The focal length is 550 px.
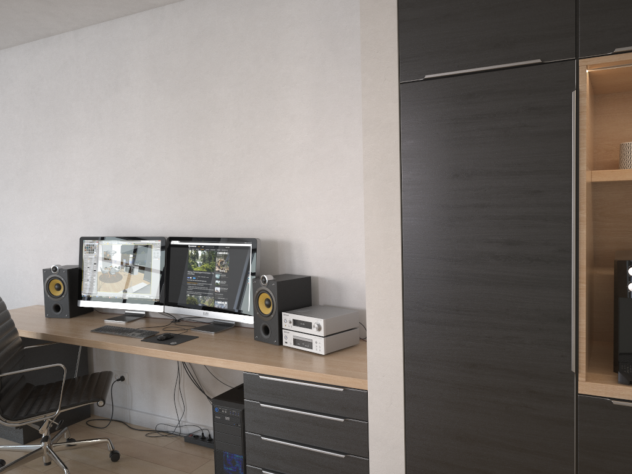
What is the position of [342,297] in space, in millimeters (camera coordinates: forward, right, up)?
(2891, 139, -318)

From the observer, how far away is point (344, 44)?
2792 millimetres

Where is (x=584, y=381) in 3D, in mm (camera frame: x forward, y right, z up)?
(1804, 886, -477)

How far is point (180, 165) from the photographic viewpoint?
338cm

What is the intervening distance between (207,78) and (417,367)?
2108 mm

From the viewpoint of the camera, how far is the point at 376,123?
210 centimetres

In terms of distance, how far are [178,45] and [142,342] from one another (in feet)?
5.84

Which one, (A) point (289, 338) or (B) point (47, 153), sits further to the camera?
(B) point (47, 153)

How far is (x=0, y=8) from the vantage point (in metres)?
3.34

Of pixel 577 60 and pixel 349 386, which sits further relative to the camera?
pixel 349 386

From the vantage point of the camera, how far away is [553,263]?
5.98 ft

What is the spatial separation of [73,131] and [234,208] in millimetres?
1500

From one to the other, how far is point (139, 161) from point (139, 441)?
1.78m

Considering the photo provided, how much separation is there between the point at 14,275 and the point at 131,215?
1403 mm

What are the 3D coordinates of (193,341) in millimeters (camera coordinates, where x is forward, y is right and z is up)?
(2895, -648, -553)

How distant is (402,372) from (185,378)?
1.83 m

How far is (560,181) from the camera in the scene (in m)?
1.80

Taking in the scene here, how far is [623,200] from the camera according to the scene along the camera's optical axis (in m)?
2.23

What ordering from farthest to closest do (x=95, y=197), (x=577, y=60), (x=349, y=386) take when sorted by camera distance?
(x=95, y=197)
(x=349, y=386)
(x=577, y=60)

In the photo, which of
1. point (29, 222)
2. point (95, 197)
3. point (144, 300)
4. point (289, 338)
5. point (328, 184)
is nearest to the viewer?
point (289, 338)

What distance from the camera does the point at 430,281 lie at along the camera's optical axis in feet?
6.67

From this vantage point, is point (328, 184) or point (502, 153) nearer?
point (502, 153)

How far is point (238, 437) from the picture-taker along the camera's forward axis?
2572mm
